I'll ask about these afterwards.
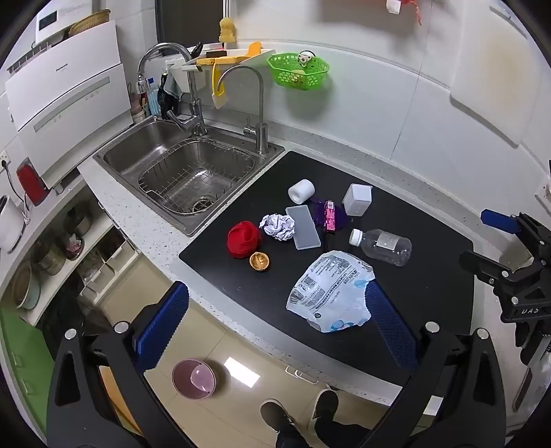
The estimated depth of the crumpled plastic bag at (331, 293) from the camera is 31.8 cm.
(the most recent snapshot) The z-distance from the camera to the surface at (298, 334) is 30.9 cm.
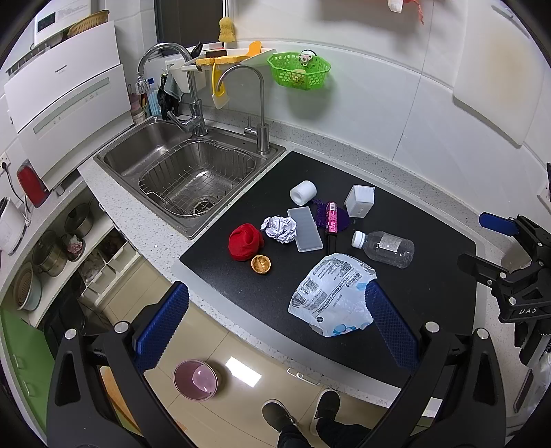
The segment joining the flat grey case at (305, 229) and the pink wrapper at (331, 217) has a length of 6.0 cm.
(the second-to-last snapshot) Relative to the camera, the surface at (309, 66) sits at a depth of 44.7 cm.
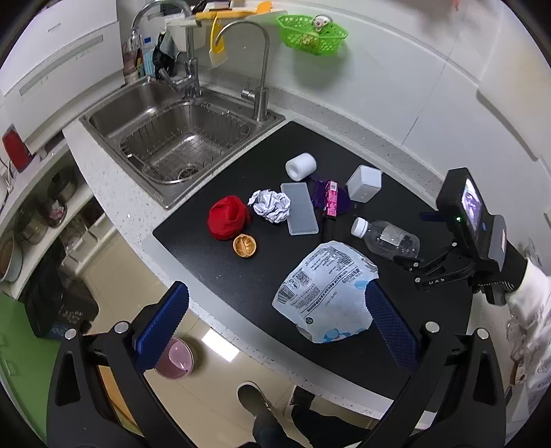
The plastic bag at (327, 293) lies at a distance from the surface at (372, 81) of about 46.6 cm.
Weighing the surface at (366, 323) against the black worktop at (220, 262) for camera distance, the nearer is the surface at (366, 323).
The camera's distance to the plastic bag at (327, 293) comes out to 27.0 cm.
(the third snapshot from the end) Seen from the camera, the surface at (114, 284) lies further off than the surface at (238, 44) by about 58.8 cm.
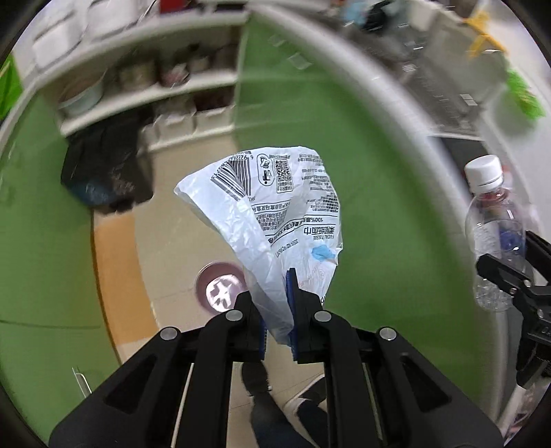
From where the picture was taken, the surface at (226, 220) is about 8.5 cm away.
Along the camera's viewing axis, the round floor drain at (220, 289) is 79.9 cm out.
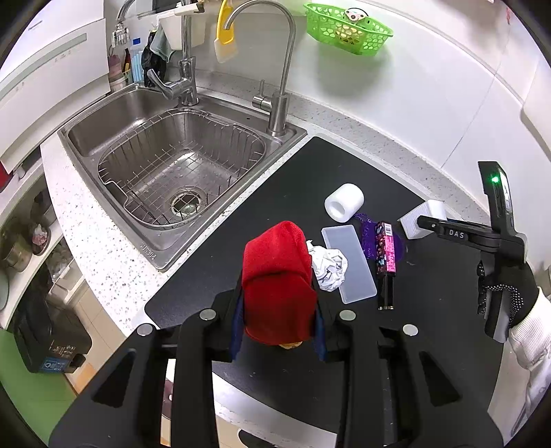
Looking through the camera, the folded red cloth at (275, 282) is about 8.8 cm away.
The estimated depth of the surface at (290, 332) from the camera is 8.5 cm.
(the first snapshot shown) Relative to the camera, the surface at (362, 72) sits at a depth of 39.4 cm.
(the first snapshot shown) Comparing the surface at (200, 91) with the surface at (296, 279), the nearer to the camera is the surface at (296, 279).
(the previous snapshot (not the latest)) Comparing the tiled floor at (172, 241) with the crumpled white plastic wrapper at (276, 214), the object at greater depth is the tiled floor.
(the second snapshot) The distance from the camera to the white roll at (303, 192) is 45.4 cm.
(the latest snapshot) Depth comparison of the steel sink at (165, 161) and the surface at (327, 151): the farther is the steel sink at (165, 161).
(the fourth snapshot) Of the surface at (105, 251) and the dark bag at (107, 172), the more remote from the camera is the surface at (105, 251).
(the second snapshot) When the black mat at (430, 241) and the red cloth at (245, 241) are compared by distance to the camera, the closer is the red cloth.
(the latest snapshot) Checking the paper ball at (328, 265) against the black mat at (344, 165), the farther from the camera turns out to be the black mat.
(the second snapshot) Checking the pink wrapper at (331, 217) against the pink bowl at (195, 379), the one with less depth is the pink wrapper.
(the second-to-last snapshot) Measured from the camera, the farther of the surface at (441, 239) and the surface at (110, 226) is the surface at (110, 226).
